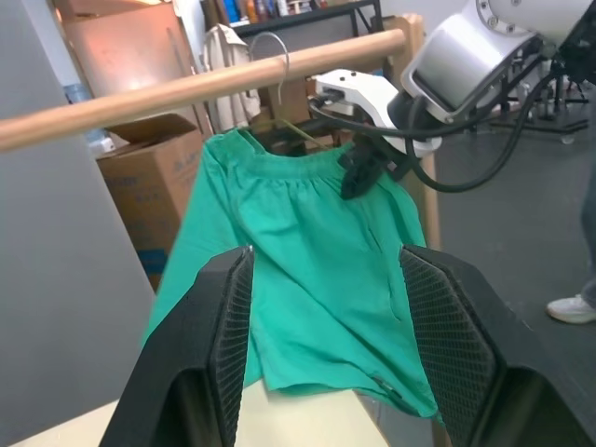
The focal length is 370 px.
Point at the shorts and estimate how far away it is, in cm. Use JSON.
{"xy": [307, 271], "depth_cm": 41.1}
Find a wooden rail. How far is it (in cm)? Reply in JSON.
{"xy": [200, 88], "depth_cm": 35.5}
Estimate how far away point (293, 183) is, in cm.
41.7
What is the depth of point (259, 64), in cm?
36.6
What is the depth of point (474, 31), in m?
0.269
